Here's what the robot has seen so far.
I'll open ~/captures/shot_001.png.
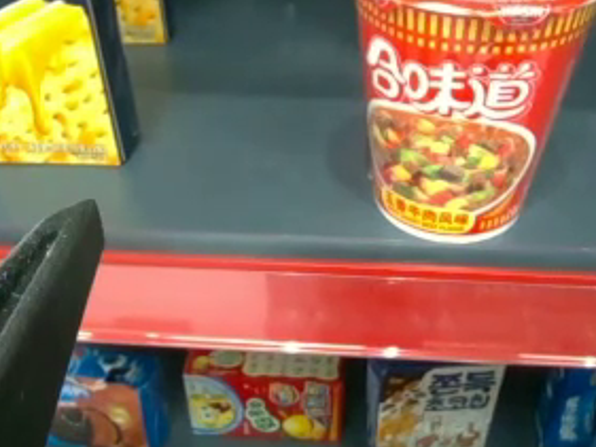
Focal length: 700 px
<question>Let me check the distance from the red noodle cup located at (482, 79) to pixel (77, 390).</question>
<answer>49.0 cm.</answer>
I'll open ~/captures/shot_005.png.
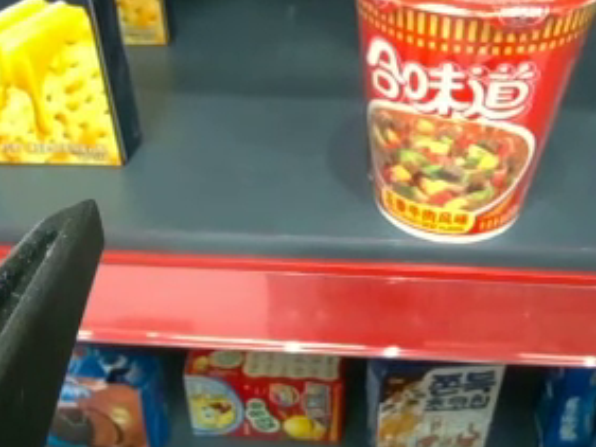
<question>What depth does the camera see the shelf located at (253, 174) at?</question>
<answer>32.6 cm.</answer>
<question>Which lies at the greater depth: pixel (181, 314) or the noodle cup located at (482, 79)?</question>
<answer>Pixel (181, 314).</answer>
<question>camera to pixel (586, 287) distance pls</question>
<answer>27.6 cm.</answer>
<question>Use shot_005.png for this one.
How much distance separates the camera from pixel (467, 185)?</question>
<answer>26.9 cm.</answer>
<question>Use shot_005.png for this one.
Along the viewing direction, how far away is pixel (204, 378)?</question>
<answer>62.6 cm.</answer>
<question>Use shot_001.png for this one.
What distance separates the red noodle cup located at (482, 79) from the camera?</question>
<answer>23.7 cm.</answer>
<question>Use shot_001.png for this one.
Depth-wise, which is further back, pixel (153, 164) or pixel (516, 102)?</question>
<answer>Pixel (153, 164).</answer>
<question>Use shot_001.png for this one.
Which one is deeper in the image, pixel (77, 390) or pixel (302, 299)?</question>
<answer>Pixel (77, 390).</answer>
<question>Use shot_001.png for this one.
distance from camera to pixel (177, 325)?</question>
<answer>29.5 cm.</answer>
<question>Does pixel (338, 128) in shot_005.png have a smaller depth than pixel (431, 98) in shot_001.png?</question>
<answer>No.</answer>
